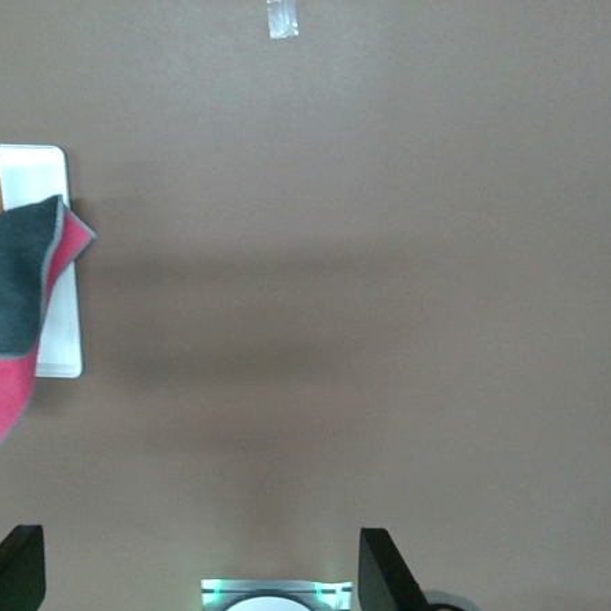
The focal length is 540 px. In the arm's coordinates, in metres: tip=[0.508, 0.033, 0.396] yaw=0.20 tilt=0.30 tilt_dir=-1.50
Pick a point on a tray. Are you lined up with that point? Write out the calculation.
Tray: at (58, 289)
Going straight down, the gripper lands at: (241, 248)
Error right in the picture ≈ -0.187 m
Error up in the picture ≈ -0.037 m
Picture right, in the arm's axes = (cos(yaw), sin(yaw)) = (cos(0.20), sin(0.20)) = (0.980, 0.199)
Picture up, in the arm's axes = (-sin(yaw), cos(yaw)) = (-0.199, 0.980)
Move = error right · picture right + error up · picture up = -0.187 · (0.980, 0.199) + (-0.037) · (-0.199, 0.980) = (-0.176, -0.073) m
New position = tip + move = (0.508, 0.033) + (-0.176, -0.073) = (0.332, -0.040) m
Length of the move = √((-0.176)² + (-0.073)²) = 0.191 m
Lined up (within 0.02 m)? 0.191 ≥ 0.02, so no
